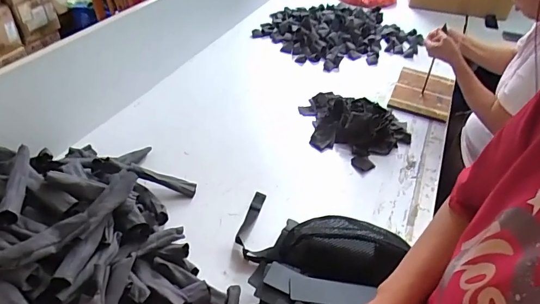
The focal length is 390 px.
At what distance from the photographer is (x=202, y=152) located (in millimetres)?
1511

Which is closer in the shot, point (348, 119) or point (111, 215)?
point (111, 215)

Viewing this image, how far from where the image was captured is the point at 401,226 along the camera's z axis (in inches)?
34.11

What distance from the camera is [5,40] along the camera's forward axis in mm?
2280

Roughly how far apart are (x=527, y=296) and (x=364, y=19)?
1580 millimetres

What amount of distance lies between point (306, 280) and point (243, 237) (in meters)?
0.176

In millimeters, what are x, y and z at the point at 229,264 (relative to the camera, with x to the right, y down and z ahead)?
(-79, 222, 771)

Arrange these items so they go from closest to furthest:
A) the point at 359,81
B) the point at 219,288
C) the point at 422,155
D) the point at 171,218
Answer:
the point at 219,288 → the point at 171,218 → the point at 422,155 → the point at 359,81

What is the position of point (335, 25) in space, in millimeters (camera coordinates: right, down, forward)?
(265, -508, 1573)

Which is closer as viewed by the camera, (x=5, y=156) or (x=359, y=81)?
(x=5, y=156)

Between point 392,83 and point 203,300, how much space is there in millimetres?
1000

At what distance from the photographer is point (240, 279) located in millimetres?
749

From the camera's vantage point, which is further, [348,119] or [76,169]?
[348,119]

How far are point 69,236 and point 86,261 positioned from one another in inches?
1.92

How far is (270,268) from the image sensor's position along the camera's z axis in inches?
27.03

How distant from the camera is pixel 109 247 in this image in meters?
0.651

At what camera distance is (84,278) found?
1.995 ft

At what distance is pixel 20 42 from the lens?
239.7cm

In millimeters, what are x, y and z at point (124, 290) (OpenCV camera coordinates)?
(-237, 226, 638)

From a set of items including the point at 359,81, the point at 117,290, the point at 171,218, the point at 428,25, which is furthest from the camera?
the point at 428,25

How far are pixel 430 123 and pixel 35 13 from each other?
2.445 m

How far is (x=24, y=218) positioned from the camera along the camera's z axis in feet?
2.064

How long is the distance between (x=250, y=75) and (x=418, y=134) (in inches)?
24.63
